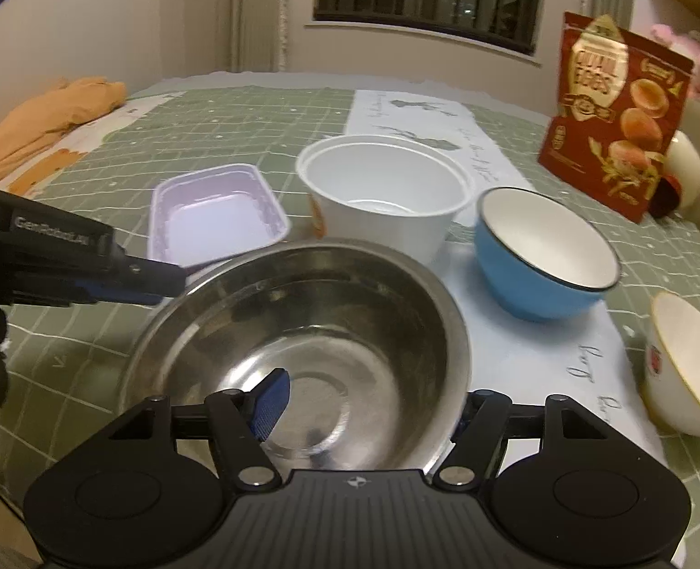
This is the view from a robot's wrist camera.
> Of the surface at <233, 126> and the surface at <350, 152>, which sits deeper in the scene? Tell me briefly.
The farther one is the surface at <233, 126>.
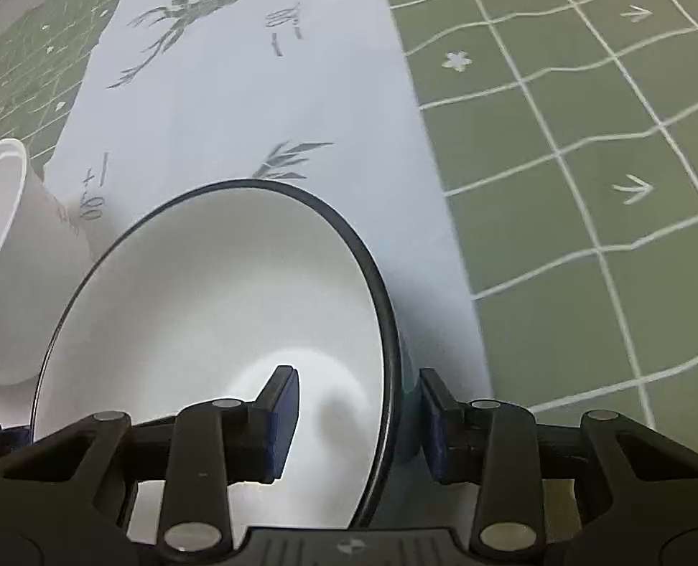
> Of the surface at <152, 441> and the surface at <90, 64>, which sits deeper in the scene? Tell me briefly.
The farther one is the surface at <90, 64>.
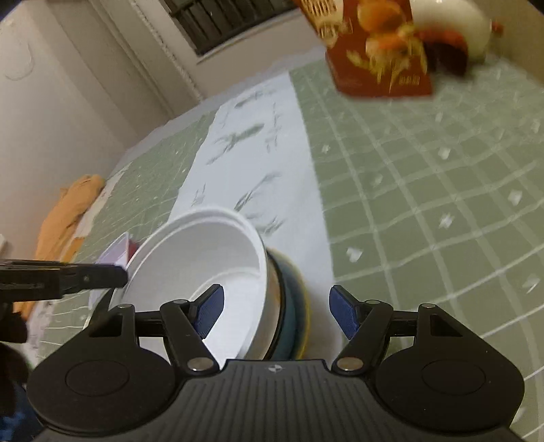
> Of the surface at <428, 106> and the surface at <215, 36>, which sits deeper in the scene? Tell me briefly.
The farther one is the surface at <215, 36>.
